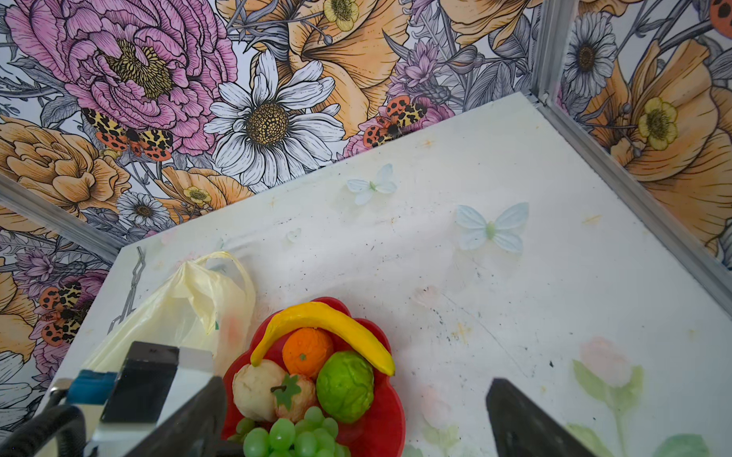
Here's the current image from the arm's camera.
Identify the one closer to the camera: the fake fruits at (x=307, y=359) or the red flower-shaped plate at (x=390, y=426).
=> The red flower-shaped plate.
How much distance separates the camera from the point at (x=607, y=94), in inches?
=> 17.8 inches.
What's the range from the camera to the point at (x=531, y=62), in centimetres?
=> 56.4 centimetres.
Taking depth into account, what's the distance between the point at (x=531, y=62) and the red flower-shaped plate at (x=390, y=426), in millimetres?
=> 657 millimetres.
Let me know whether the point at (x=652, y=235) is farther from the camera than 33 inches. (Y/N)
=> N.
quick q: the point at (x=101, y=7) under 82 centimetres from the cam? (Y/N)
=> Y.
